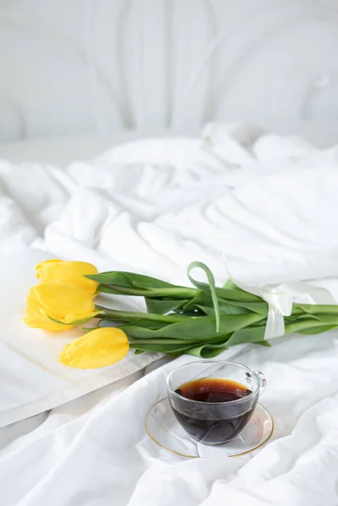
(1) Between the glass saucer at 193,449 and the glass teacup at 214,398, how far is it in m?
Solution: ~0.059 meters
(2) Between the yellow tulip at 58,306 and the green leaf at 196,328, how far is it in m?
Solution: ~0.173 meters
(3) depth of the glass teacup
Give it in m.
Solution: ~0.994 meters
